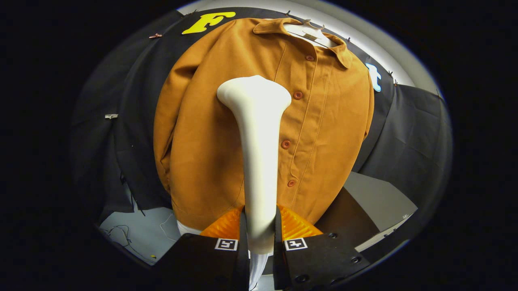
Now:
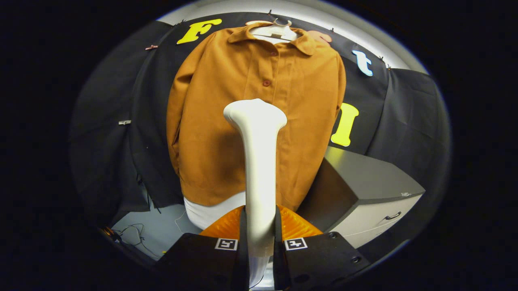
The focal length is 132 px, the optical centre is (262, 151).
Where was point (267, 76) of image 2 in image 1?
[300, 85]
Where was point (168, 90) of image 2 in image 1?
[161, 83]
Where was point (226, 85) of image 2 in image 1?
hidden
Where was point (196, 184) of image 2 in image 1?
[192, 212]
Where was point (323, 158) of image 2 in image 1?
[342, 188]
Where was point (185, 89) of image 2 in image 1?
[184, 83]
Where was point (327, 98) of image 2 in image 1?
[358, 121]
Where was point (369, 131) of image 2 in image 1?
[367, 146]
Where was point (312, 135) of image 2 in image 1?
[336, 164]
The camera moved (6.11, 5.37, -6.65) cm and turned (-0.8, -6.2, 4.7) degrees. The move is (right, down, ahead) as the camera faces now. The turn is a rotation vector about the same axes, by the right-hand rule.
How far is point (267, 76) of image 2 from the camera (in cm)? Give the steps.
In image 1: (300, 85)
Lens distortion: too large to triangulate
Depth: about 24.6 cm
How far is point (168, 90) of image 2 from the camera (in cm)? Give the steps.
In image 1: (161, 83)
Lens distortion: too large to triangulate
Depth: about 55.0 cm
